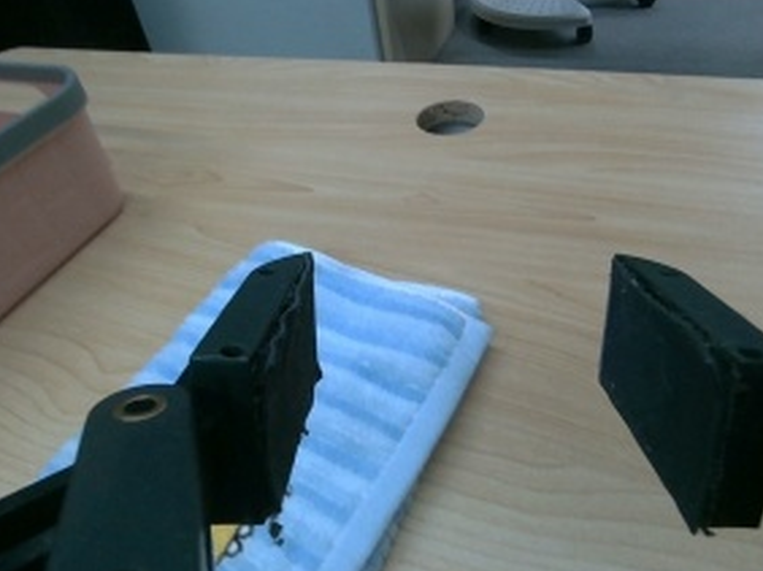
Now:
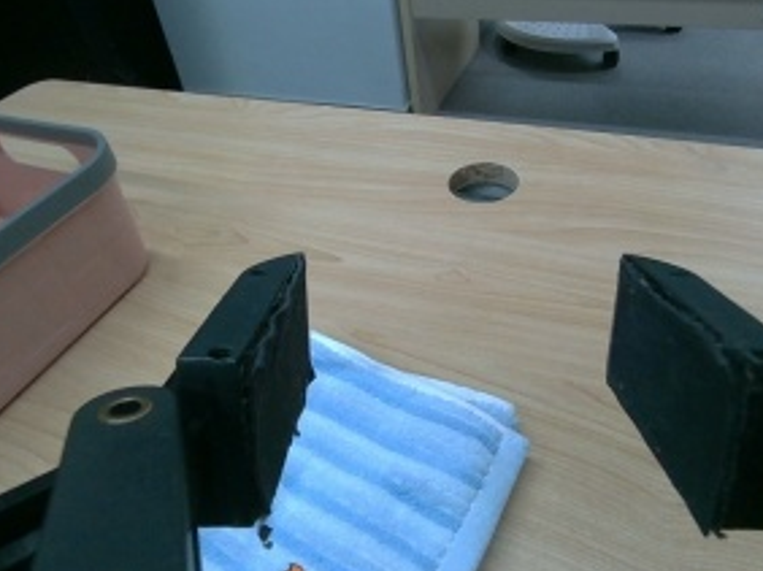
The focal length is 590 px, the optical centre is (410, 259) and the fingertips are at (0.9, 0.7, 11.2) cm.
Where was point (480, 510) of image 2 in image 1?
[444, 384]
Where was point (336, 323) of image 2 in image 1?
[310, 243]
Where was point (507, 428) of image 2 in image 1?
[470, 317]
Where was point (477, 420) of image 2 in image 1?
[441, 309]
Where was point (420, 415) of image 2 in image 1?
[387, 308]
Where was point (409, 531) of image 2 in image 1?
[377, 406]
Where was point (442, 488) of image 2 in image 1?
[408, 368]
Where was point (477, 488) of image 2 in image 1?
[441, 366]
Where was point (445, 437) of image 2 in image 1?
[411, 325]
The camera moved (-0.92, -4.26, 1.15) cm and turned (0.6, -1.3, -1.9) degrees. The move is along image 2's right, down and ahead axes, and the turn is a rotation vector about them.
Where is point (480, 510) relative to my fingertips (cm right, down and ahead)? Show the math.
In image 1: (444, 384)
Lens distortion: small
With the camera's turn undone = (444, 384) rotated by (-0.6, 1.3, 1.9) degrees = (453, 392)
Shift in y = 392 - 510 = -118 px
Pixels from centre = 392 - 259 = 133 px
Depth = (focal length × move down - pixels from centre × move ahead) / shift = (590 × (-4.26) - 133 × 1.15) / (-118) = (-2513.4 - 152.95) / (-118) = -2666.35 / (-118) = 22.6 cm
Right of the camera = (x - centre x) × depth / focal length = (480 - 410) × 22.6 / 590 = 2.7 cm
Down from the camera = (y - centre y) × depth / focal length = (510 - 259) × 22.6 / 590 = 9.6 cm
Offset = (right, down, depth) - fingertips = (2.7, 9.6, 22.6) - (0.9, 0.7, 11.2) = (1.8, 8.9, 11.4) cm
Would closing now pinch that exact spot? no
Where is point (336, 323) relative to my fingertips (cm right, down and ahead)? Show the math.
In image 1: (310, 243)
Lens distortion: small
With the camera's turn undone = (310, 243) rotated by (-0.6, 1.3, 1.9) degrees = (324, 246)
Shift in y = 246 - 323 = -77 px
Pixels from centre = 246 - 259 = -13 px
Depth = (focal length × move down - pixels from centre × move ahead) / shift = (590 × (-4.26) - (-13) × 1.15) / (-77) = (-2513.4 - (-14.95)) / (-77) = -2498.45 / (-77) = 32.4 cm
Right of the camera = (x - centre x) × depth / focal length = (336 - 410) × 32.4 / 590 = -4.1 cm
Down from the camera = (y - centre y) × depth / focal length = (323 - 259) × 32.4 / 590 = 3.5 cm
Offset = (right, down, depth) - fingertips = (-4.1, 3.5, 32.4) - (0.9, 0.7, 11.2) = (-5.0, 2.8, 21.2) cm
Would closing now pinch that exact spot? no
